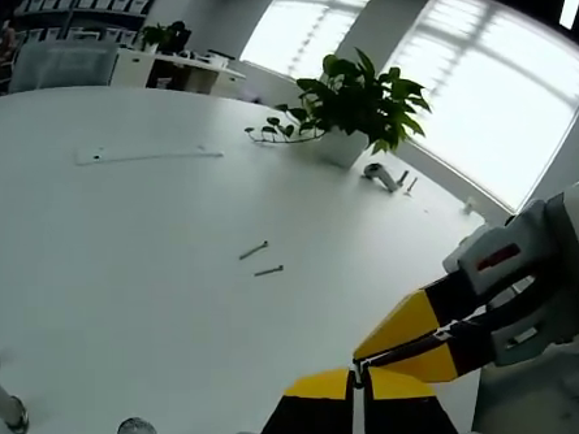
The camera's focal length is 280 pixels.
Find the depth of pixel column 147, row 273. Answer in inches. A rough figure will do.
9 inches

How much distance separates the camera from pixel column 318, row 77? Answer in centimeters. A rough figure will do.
285 centimeters

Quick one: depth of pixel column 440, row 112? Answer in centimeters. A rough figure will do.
203 centimeters

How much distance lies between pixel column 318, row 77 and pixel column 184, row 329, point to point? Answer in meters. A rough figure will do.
3.16 meters

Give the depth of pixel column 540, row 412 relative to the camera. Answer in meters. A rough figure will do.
0.14 meters

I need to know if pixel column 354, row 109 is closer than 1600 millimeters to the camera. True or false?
True

